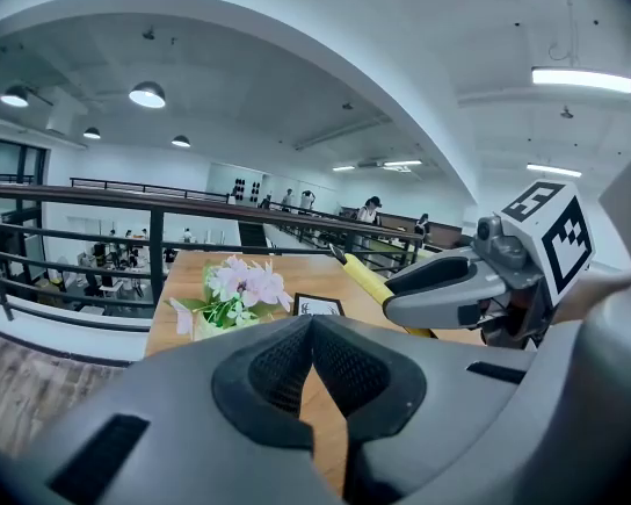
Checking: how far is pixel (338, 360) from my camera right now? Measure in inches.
roughly 3.5 inches
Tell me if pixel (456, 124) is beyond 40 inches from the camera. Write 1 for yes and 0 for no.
1
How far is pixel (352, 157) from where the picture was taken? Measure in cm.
roughly 575.3 centimeters
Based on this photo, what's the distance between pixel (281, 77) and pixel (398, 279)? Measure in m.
roughly 3.946 meters
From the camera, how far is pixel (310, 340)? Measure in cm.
roughly 10.5 centimeters
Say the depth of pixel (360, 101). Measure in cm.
roughly 278.3 centimeters
